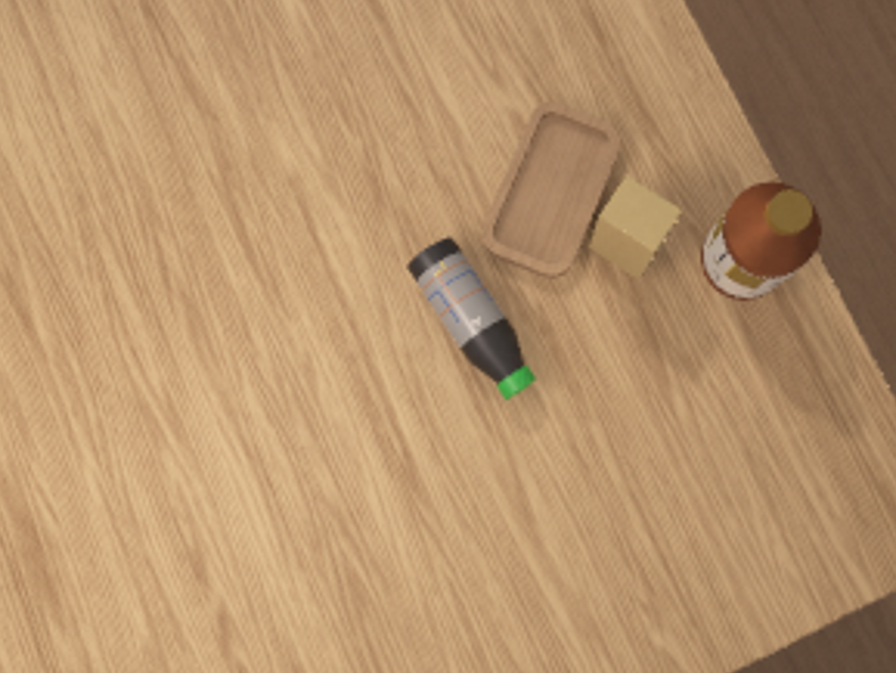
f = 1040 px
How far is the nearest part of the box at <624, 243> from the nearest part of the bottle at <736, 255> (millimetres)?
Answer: 32
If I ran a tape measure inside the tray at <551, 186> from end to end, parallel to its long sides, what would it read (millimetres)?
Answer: 123
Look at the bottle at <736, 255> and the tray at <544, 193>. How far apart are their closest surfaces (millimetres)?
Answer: 95
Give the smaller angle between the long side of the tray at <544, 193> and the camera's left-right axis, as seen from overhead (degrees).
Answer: 67
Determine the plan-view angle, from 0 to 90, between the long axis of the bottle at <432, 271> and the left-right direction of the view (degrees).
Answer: 57
